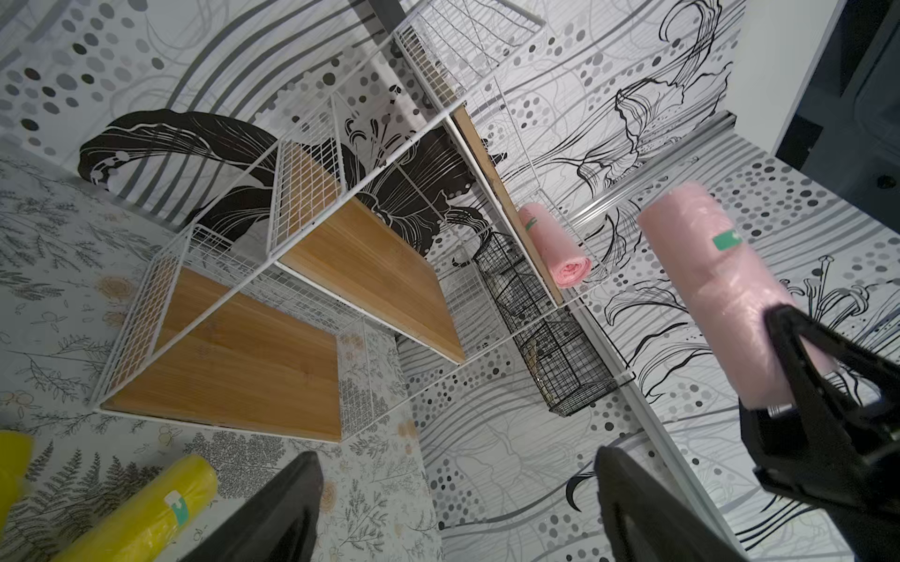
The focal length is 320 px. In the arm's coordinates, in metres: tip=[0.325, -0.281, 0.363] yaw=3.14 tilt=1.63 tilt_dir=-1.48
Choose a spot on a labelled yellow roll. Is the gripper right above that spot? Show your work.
Labelled yellow roll: pixel (136, 531)
Where the gripper would land: below the image
Gap right in the image: about 0.013 m
Gap up in the image: about 0.095 m
Image right, in the arm's axes = (cos(yaw), sin(yaw)) = (cos(3.14), sin(3.14)) = (-1.000, 0.002)
Image up, in the arm's axes = (-sin(yaw), cos(yaw)) = (-0.002, -1.000)
Move = gap right * image right + gap up * image up = 0.013 * (-1.000, 0.002) + 0.095 * (-0.002, -1.000) = (-0.013, -0.095) m
Target = tip + move = (0.325, -0.281) + (-0.013, -0.095) = (0.312, -0.376) m
Distance to move = sqrt((-0.013)^2 + (-0.095)^2) = 0.096 m
Lined up (within 0.02 m)? 0.096 >= 0.02, so no
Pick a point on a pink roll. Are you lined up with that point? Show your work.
Pink roll: pixel (564, 258)
Where the gripper would land: below the image
Gap right in the image: about 0.098 m
Gap up in the image: about 0.302 m
Image right, in the arm's axes = (cos(yaw), sin(yaw)) = (cos(3.14), sin(3.14)) = (-1.000, 0.002)
Image up, in the arm's axes = (-sin(yaw), cos(yaw)) = (-0.002, -1.000)
Move = gap right * image right + gap up * image up = 0.098 * (-1.000, 0.002) + 0.302 * (-0.002, -1.000) = (-0.099, -0.302) m
Target = tip + move = (0.325, -0.281) + (-0.099, -0.302) = (0.226, -0.583) m
Distance to move = sqrt((-0.099)^2 + (-0.302)^2) = 0.318 m
Lined up (within 0.02 m)? 0.318 >= 0.02, so no
